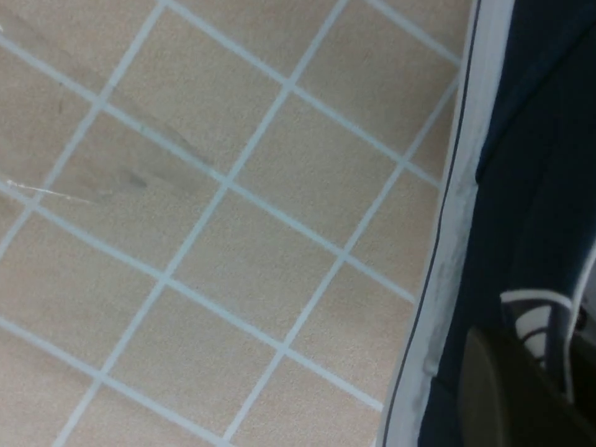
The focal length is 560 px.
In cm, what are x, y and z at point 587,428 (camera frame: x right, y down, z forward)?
(4.3, 3.1, 8.4)

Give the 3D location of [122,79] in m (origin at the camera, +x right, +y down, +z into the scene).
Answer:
(-0.057, -0.047, 0.183)

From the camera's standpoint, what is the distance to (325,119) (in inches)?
7.54

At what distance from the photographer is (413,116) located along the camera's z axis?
195mm

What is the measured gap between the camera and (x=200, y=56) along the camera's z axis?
7.30 inches

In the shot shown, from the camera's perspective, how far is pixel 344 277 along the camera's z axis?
0.196 m

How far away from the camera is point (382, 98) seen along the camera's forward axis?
194 mm

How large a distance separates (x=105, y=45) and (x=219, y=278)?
0.084m

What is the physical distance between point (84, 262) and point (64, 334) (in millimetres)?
25

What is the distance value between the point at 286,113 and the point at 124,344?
95 mm

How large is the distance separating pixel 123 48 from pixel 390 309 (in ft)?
0.413

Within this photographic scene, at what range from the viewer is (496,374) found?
3.74 inches

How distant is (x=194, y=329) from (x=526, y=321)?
11.7 cm

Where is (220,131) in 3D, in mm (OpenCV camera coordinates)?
(-26, -31, 188)

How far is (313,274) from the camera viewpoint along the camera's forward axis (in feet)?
0.638

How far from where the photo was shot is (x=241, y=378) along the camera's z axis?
0.194 meters

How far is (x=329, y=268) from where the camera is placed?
0.195 m

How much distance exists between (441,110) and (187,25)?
91 millimetres
